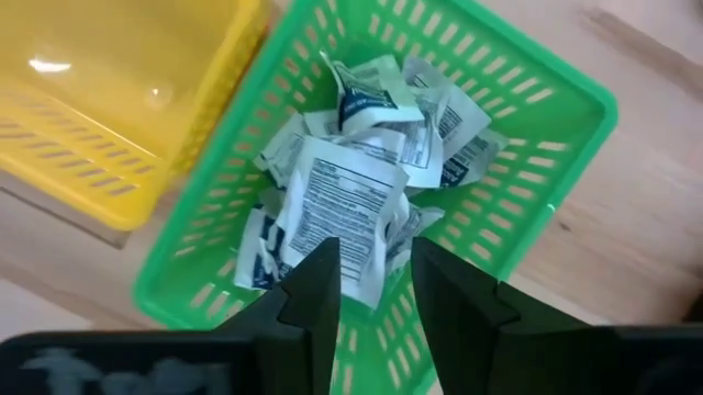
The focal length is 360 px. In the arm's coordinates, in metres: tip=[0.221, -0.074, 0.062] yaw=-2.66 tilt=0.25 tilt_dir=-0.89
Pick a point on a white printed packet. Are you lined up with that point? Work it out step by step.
White printed packet: at (345, 187)
Going straight down, the gripper lands at: (381, 236)
Offset right in the picture ≈ -0.014 m
Offset up in the picture ≈ 0.019 m
Picture right, in the arm's axes = (cos(yaw), sin(yaw)) = (cos(-2.66), sin(-2.66)) = (-0.886, -0.463)
Picture up, in the arm's axes = (-sin(yaw), cos(yaw)) = (0.463, -0.886)
Move = offset right · picture right + offset up · picture up = -0.014 · (-0.886, -0.463) + 0.019 · (0.463, -0.886) = (0.021, -0.010) m
Goal = tip + move = (0.221, -0.074) + (0.021, -0.010) = (0.242, -0.084) m
Length of the move = √(0.021² + (-0.010)²) = 0.023 m
Lined up (within 0.02 m)? 0.023 ≥ 0.02, so no
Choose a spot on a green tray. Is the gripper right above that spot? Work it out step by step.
Green tray: at (553, 110)
Going straight down, the gripper lands at: (381, 236)
Offset right in the picture ≈ 0.066 m
Offset up in the picture ≈ 0.049 m
Picture right, in the arm's axes = (cos(yaw), sin(yaw)) = (cos(-2.66), sin(-2.66)) = (-0.886, -0.463)
Picture up, in the arm's axes = (-sin(yaw), cos(yaw)) = (0.463, -0.886)
Move = offset right · picture right + offset up · picture up = 0.066 · (-0.886, -0.463) + 0.049 · (0.463, -0.886) = (-0.036, -0.074) m
Goal = tip + move = (0.221, -0.074) + (-0.036, -0.074) = (0.185, -0.148) m
Length of the move = √((-0.036)² + (-0.074)²) = 0.082 m
Lined up (within 0.02 m)? 0.082 ≥ 0.02, so no
